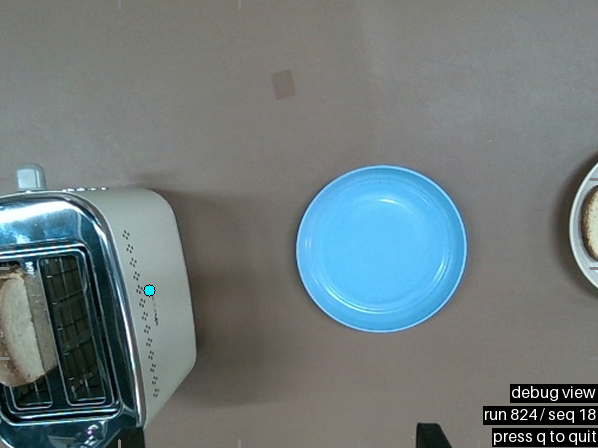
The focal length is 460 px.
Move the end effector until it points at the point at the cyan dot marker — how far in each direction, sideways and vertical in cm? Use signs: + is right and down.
(-15, -1)
